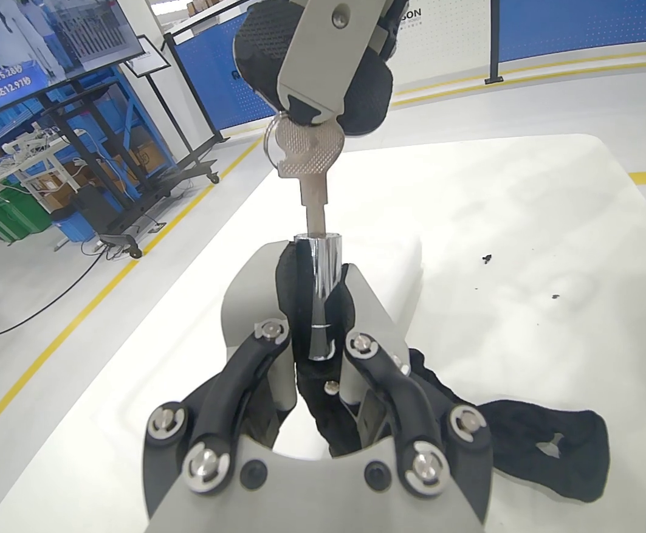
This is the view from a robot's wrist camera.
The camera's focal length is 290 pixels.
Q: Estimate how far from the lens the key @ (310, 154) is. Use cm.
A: approx. 10.4 centimeters
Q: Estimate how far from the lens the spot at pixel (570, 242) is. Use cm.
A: approx. 30.8 centimeters
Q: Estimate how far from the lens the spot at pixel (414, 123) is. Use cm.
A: approx. 223.9 centimeters
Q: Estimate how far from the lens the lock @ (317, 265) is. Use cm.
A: approx. 10.8 centimeters
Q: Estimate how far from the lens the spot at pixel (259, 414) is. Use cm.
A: approx. 7.9 centimeters
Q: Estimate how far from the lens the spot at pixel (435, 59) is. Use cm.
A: approx. 246.3 centimeters
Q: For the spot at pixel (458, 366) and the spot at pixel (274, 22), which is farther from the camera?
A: the spot at pixel (458, 366)
